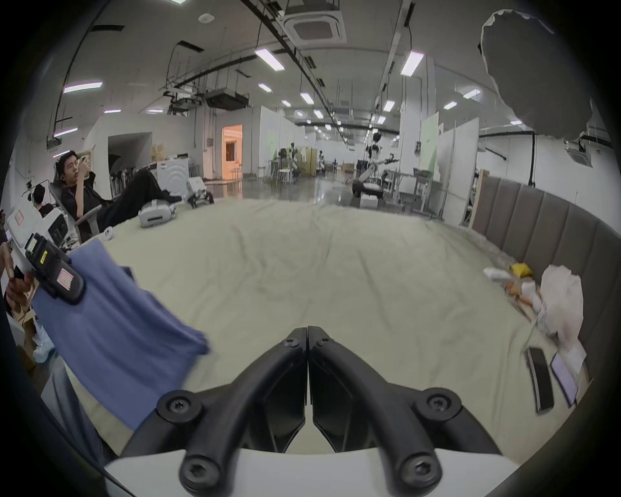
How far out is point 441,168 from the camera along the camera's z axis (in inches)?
112.56

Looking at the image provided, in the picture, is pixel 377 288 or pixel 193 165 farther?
pixel 193 165

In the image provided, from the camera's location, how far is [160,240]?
1.637 feet

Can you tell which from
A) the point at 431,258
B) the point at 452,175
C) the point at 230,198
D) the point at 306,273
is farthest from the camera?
the point at 452,175

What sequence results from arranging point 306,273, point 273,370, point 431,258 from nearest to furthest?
point 273,370 < point 306,273 < point 431,258

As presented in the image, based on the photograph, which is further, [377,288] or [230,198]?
[230,198]

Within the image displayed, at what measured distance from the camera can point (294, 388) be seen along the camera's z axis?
7.3cm

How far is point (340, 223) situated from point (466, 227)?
0.846 meters

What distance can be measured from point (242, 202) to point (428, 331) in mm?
1046

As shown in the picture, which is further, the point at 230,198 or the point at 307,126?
the point at 307,126

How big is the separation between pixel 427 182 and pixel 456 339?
398.7 cm

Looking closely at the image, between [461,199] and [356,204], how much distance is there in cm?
191.8

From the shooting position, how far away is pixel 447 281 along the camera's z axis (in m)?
0.390

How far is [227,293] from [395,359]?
1.008 ft

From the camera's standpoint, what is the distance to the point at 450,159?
96.25 inches

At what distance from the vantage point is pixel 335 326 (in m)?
0.274

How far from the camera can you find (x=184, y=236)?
543 millimetres

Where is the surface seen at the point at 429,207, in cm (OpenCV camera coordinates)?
(266.5, -92.9, 351.7)

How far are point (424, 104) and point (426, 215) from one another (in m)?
4.040

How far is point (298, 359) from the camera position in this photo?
0.253 ft

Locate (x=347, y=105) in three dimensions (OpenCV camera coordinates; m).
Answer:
(1.449, -5.621, 5.728)

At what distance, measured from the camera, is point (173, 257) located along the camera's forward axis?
41.2 centimetres

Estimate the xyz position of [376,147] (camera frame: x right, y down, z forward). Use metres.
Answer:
(1.408, -2.163, 3.365)
